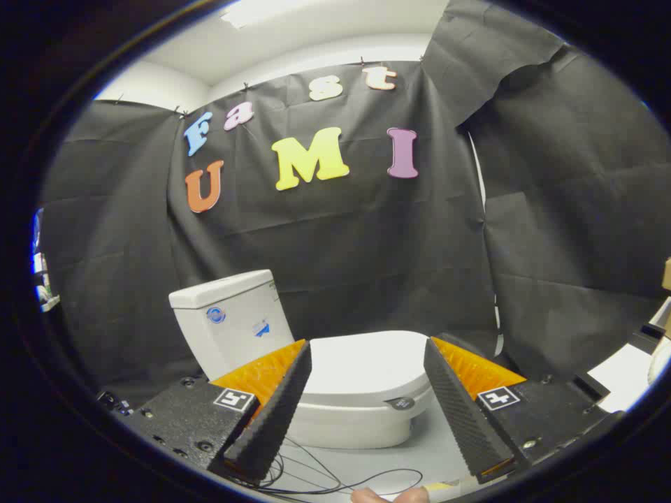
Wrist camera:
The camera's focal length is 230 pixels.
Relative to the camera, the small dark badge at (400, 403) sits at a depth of 13 inches.
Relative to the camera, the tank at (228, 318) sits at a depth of 20 inches.
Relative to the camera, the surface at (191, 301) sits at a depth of 17 inches.
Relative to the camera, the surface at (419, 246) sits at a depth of 42 inches.
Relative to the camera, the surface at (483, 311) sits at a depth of 37 inches.
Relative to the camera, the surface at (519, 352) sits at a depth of 25 inches.
